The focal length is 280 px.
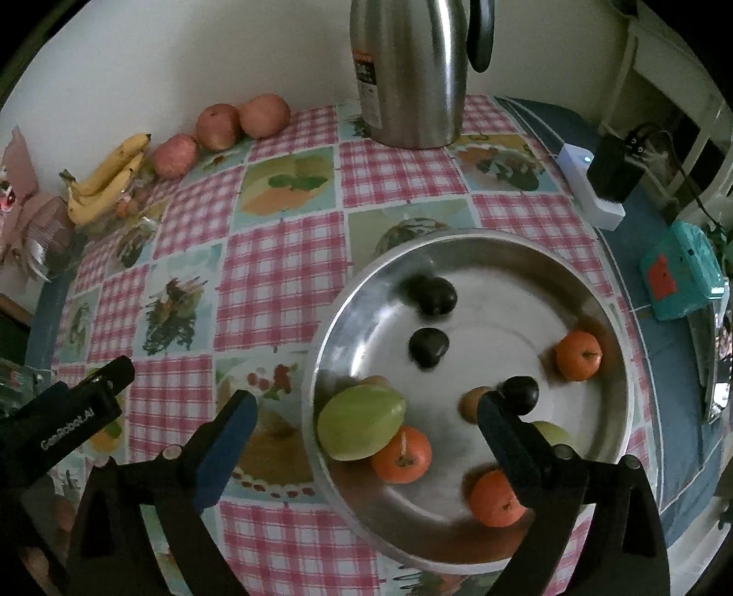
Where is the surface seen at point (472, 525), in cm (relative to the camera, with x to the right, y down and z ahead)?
(7.1, 14.1, 13.9)

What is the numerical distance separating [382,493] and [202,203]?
35.8cm

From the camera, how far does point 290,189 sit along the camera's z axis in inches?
10.67

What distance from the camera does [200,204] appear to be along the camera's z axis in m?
0.288

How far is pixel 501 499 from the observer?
0.123 m

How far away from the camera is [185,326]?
8.96 inches

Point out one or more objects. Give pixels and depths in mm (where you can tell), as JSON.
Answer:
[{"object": "green star fruit", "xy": [362, 422], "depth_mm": 132}, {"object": "steel bowl", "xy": [458, 236], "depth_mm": 188}, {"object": "white power strip", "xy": [591, 193], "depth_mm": 201}, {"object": "teal box", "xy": [683, 271]}, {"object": "steel thermos jug", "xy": [412, 69]}]

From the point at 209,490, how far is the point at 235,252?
0.235 metres

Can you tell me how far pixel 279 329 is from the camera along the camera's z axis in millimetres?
214

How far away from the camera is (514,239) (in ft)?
0.600

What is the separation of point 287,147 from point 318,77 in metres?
0.140

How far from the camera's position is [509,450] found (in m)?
0.076

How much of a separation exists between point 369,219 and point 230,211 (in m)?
0.160

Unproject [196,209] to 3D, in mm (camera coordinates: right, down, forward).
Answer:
(-210, -131, 286)

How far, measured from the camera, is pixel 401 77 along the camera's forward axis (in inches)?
7.88

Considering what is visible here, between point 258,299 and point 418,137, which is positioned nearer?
point 258,299

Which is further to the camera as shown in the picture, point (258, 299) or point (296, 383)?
point (258, 299)

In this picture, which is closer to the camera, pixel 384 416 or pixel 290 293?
pixel 384 416
